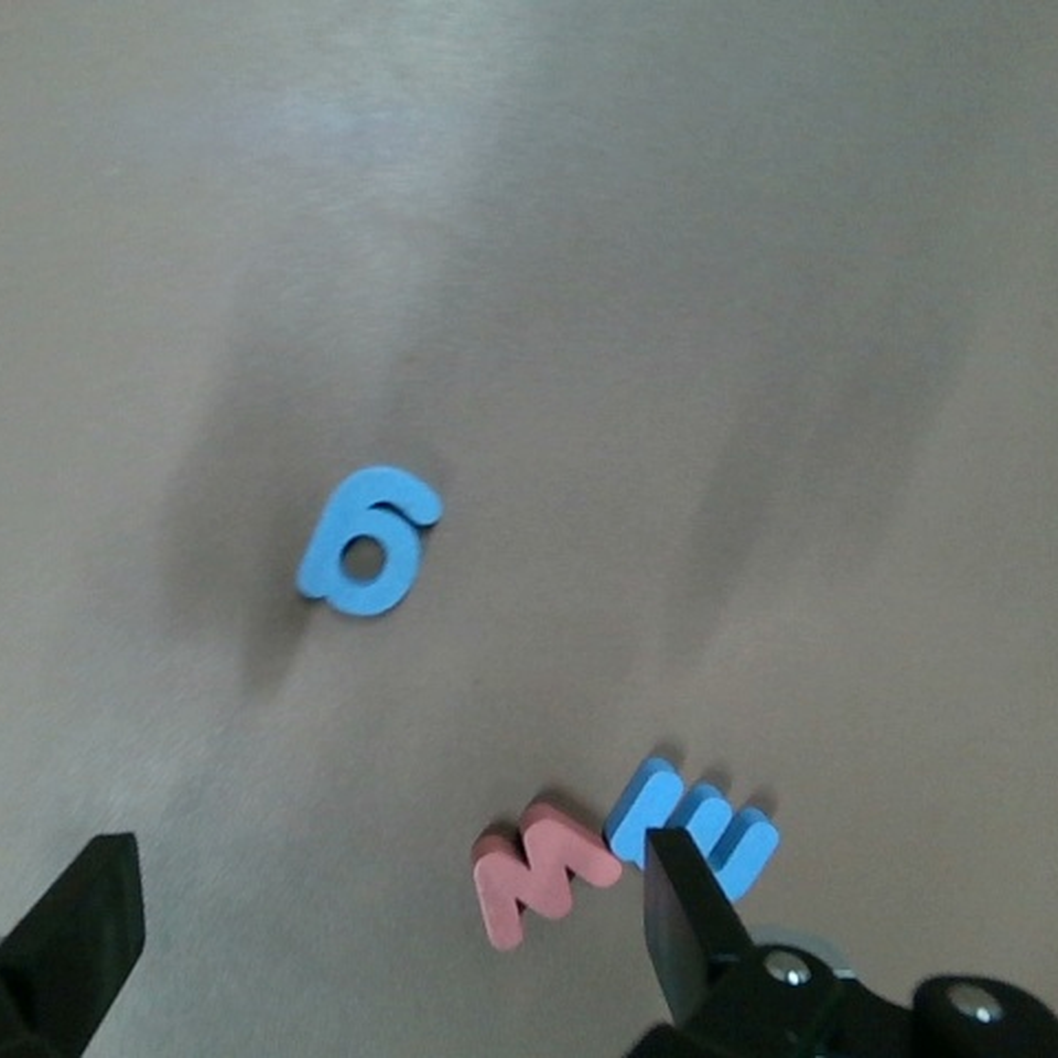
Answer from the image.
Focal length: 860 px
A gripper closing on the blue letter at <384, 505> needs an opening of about 2 centimetres.
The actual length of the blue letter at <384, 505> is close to 3 centimetres.
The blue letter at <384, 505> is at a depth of 19 centimetres.
